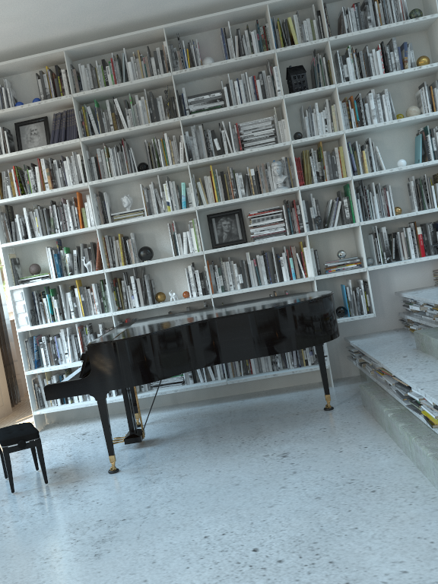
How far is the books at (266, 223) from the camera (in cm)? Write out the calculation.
Opposite edges: (249, 223), (284, 221)
Actual size ≈ 29.5 cm
Apparent size = √((284 − 249)² + (223 − 221)²) = 35 px
Focal length ≈ 670 px
Depth = focal length × actual size ÷ apparent size = 670 × 29.5 ÷ 35 = 564.7 cm
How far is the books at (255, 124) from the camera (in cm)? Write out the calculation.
Opposite edges: (238, 126), (273, 121)
Actual size ≈ 28.8 cm
Apparent size = √((273 − 238)² + (126 − 121)²) = 35 px
Depth = focal length × actual size ÷ apparent size = 670 × 28.8 ÷ 35 = 551.3 cm
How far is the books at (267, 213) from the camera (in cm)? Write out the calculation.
Opposite edges: (248, 213), (282, 212)
Actual size ≈ 28.5 cm
Apparent size = √((282 − 248)² + (213 − 212)²) = 34 px
Depth = focal length × actual size ÷ apparent size = 670 × 28.5 ÷ 34 = 561.6 cm
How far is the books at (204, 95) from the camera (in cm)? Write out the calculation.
Opposite edges: (188, 100), (221, 93)
Actual size ≈ 28.5 cm
Apparent size = √((221 − 188)² + (100 − 93)²) = 34 px
Depth = focal length × actual size ÷ apparent size = 670 × 28.5 ÷ 34 = 561.6 cm
